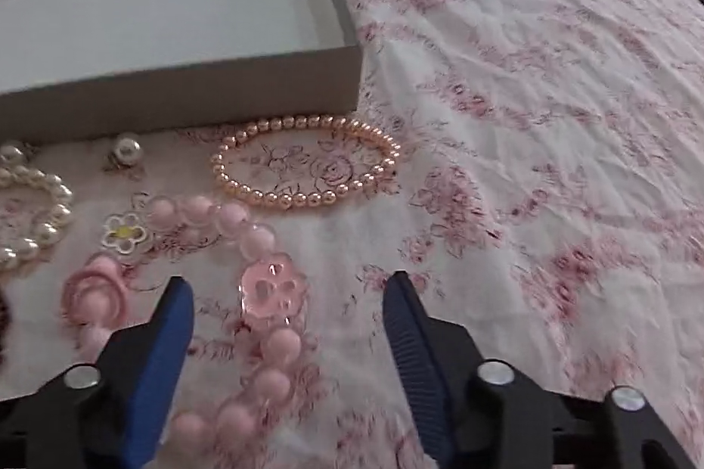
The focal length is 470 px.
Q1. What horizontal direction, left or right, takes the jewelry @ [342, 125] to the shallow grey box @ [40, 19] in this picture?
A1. Left

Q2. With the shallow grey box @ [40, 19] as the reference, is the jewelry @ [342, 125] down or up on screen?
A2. Down

